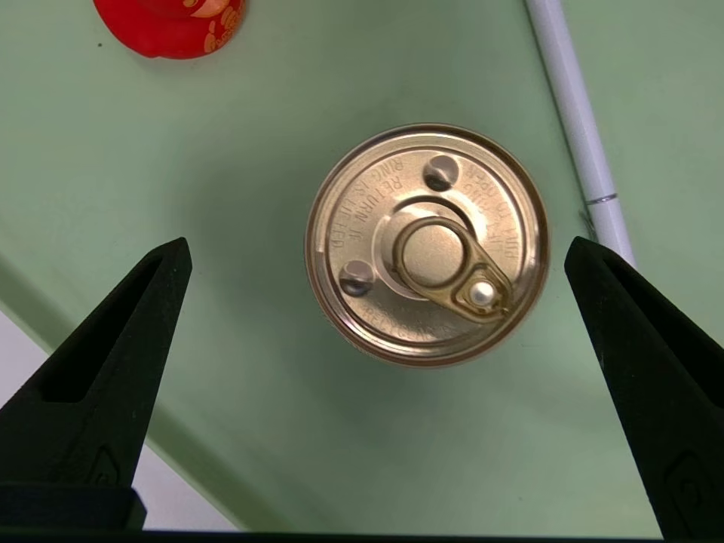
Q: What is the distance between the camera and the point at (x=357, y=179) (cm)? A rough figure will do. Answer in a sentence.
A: From where the picture was taken, the point at (x=357, y=179) is about 13 cm away.
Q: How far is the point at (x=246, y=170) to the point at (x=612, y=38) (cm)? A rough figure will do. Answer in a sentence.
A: In the real scene, the point at (x=246, y=170) and the point at (x=612, y=38) are separated by 13 cm, point to point.
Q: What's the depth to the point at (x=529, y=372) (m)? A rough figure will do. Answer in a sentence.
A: The distance from the camera to the point at (x=529, y=372) is 0.18 m.
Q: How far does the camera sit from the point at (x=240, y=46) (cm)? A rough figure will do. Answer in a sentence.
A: The point at (x=240, y=46) is at a depth of 16 cm.
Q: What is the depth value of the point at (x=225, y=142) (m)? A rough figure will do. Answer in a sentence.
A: Seen from the camera, the point at (x=225, y=142) lies at a depth of 0.17 m.
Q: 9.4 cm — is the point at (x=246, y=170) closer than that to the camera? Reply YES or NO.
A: NO.
